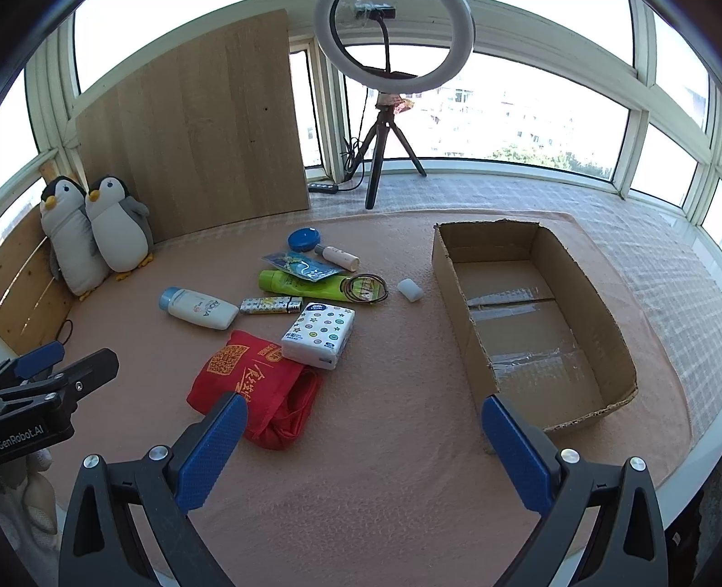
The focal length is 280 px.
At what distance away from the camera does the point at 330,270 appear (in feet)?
1.193

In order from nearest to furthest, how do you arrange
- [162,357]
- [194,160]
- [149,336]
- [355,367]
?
[355,367] → [162,357] → [149,336] → [194,160]

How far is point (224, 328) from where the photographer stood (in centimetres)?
31.6

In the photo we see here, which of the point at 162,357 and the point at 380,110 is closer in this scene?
the point at 162,357

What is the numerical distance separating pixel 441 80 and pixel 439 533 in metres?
0.550

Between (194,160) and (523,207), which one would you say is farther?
(523,207)

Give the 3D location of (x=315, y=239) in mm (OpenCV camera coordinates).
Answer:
(-69, -83, 421)

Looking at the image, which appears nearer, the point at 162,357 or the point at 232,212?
the point at 162,357

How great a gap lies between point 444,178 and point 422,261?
12.46 inches

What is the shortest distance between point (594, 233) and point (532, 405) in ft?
1.491

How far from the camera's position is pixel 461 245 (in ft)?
1.157

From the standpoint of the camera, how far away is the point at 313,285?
1.150ft

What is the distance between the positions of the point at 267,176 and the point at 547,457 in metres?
0.544

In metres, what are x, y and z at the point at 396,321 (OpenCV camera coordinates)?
(0.040, 0.032, 0.317)

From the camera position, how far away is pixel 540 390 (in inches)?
9.18

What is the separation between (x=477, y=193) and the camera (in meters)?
0.529

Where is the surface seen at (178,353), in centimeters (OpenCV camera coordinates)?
(-24.1, 7.4, 30.7)

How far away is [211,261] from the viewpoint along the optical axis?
1.426 ft

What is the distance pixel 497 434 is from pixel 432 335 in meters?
0.219

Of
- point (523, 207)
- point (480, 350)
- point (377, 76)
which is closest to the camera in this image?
point (480, 350)

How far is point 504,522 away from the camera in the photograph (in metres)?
0.156

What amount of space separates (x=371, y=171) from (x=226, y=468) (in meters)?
0.496

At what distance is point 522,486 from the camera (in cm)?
6.1
